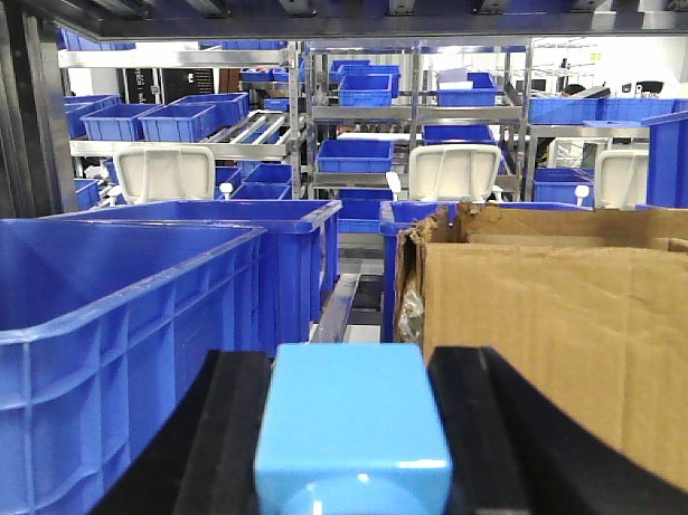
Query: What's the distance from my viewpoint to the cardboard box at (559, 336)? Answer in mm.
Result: 301 millimetres.
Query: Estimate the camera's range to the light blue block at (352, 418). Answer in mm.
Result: 90 millimetres.
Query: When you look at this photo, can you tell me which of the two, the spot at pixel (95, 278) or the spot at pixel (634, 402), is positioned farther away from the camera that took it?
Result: The spot at pixel (95, 278).
